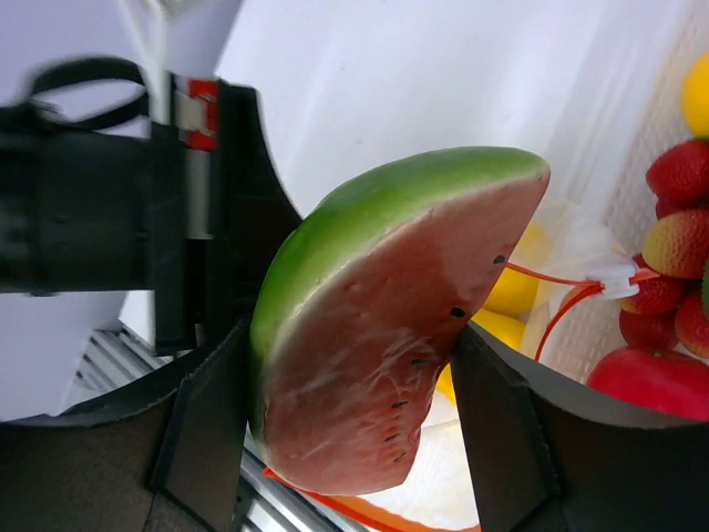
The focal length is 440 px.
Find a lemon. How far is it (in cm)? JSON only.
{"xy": [690, 113], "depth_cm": 25.2}
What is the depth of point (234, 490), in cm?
11.5
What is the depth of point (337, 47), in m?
0.527
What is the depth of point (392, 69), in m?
0.477
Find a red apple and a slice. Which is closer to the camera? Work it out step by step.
Red apple: pixel (666, 381), depth ≈ 23.6 cm
Slice: pixel (372, 288), depth ≈ 10.2 cm
Compare the depths: 10.2 < 23.6
Closer to the camera: slice
